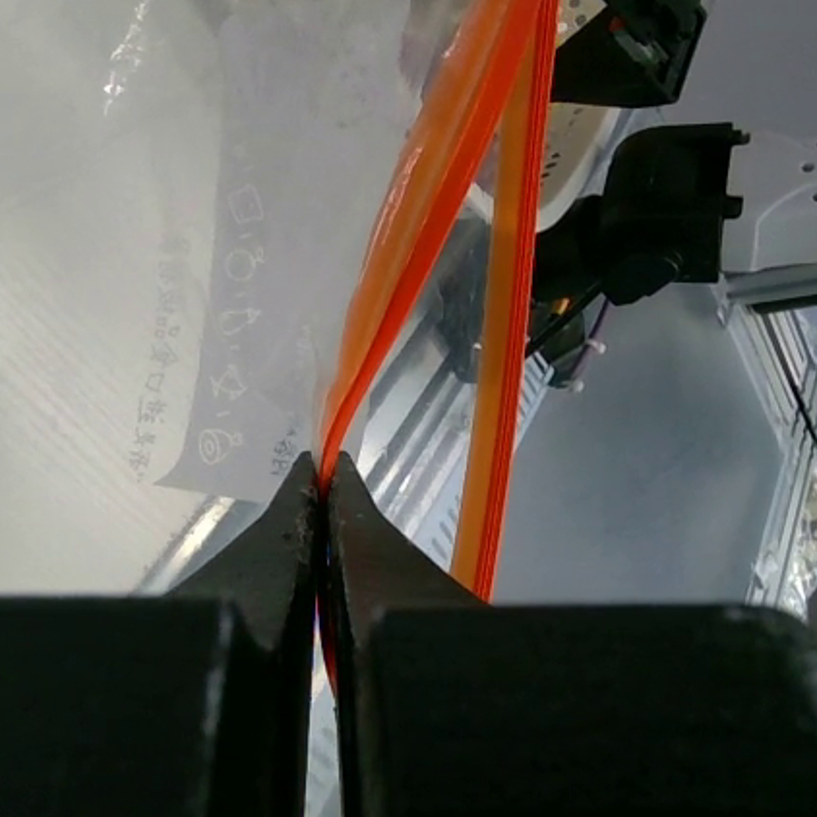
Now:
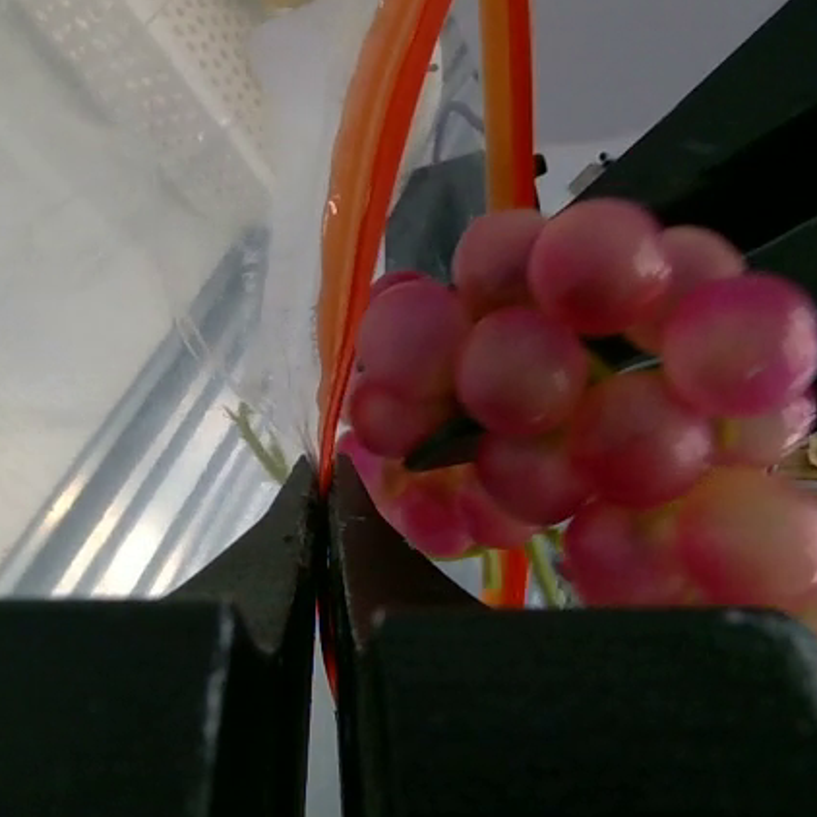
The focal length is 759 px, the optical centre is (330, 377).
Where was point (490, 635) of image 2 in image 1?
on the gripper
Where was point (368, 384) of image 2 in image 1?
moved
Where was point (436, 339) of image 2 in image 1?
moved
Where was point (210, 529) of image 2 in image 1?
hidden
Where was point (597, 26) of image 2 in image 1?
[793, 35]
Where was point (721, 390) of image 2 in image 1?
moved
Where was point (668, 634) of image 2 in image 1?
on the gripper
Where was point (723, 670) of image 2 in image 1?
on the gripper
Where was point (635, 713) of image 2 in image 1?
on the gripper
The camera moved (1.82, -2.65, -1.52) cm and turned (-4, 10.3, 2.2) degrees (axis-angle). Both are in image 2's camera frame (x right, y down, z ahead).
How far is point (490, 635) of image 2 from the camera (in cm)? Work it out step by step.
In image 1: it moves with the camera, so can't triangulate
Depth ~ 3.5 cm
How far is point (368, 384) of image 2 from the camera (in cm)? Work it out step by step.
In image 1: it moved, so can't triangulate
Depth ~ 13.6 cm
